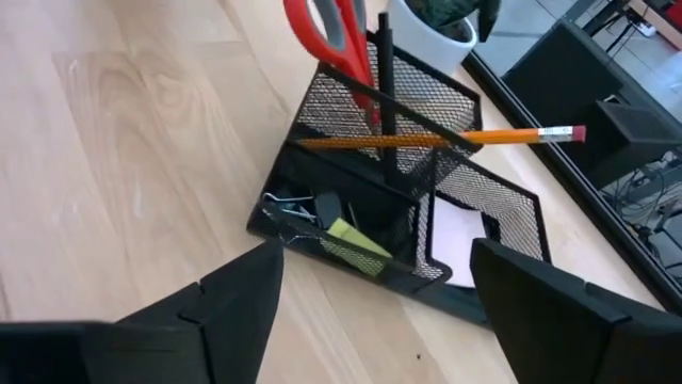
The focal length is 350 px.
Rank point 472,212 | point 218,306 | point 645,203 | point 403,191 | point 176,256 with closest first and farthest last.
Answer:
point 218,306 < point 176,256 < point 403,191 < point 472,212 < point 645,203

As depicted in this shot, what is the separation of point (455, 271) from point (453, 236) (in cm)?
3.2

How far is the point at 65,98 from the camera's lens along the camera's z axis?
21.2 cm

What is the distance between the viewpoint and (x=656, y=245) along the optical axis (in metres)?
2.200

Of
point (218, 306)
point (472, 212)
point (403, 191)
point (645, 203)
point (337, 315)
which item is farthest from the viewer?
point (645, 203)

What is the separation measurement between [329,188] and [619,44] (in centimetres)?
259.0

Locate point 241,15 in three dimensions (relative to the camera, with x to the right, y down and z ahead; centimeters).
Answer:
(-9.7, -17.1, 32.9)

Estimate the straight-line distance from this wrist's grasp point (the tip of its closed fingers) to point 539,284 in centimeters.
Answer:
4.8

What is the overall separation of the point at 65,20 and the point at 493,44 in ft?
9.051

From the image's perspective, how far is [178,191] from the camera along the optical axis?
211 mm

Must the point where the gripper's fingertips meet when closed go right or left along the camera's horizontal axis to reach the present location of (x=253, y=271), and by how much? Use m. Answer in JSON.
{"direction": "left", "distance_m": 0.031}

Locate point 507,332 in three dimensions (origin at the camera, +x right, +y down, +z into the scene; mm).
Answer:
(42, 35, 87)

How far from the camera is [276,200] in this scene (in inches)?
8.61

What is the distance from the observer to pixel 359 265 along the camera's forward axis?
0.721 ft

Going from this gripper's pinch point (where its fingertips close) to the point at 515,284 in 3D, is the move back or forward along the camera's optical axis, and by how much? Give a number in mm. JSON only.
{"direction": "back", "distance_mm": 27}

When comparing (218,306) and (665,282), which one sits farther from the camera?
(665,282)

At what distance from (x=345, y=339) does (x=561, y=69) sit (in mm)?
2219

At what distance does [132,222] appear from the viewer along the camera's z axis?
19.1 cm

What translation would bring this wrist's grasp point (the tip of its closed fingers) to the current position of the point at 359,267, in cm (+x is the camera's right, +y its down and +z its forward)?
(0.1, 2.9, 11.4)

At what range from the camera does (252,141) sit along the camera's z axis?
10.06 inches

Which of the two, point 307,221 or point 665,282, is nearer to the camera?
point 307,221

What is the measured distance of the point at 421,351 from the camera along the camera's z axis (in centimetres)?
22.4

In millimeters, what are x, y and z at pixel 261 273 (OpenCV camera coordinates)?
(-20, 20, 85)

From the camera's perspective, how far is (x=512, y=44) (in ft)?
8.058

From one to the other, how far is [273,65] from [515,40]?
2727mm

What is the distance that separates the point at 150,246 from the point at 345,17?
0.526 feet

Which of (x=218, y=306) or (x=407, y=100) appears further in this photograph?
(x=407, y=100)
